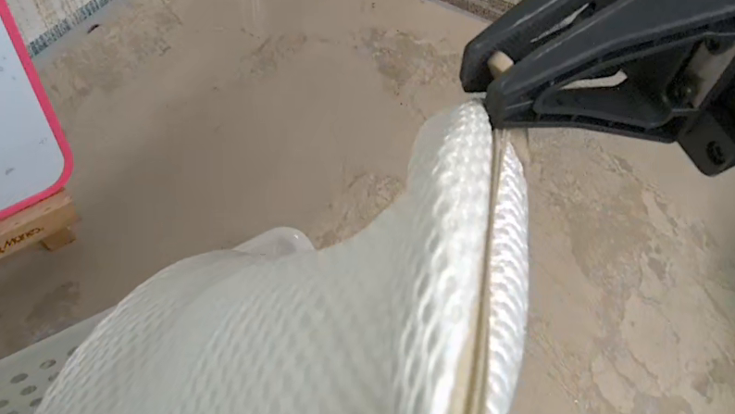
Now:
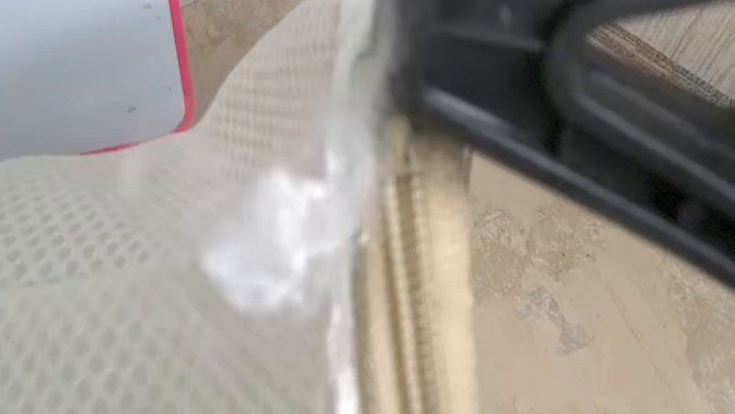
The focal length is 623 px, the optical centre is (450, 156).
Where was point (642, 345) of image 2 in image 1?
[535, 259]
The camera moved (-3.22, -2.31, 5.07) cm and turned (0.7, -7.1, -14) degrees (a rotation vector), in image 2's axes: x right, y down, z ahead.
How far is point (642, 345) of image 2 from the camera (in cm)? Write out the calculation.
In image 1: (535, 259)
Lens distortion: small, but non-square pixels can throw off triangulation
Estimated depth ≈ 48.1 cm
